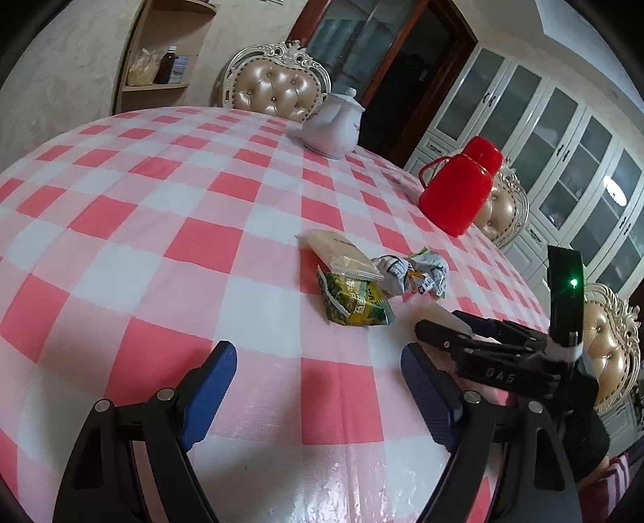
the point at column 315, row 472 depth estimate:
4.0 in.
the point at column 272, row 134 distance from viewpoint:
18.8 in.
the point at column 272, row 134 to the point at column 315, row 472 straight line:
22.5 in.
greater camera distance (the point at column 378, row 107, the point at column 412, row 444):
The point at column 378, row 107.
camera-to-point at column 452, row 173 distance:
17.1 in.
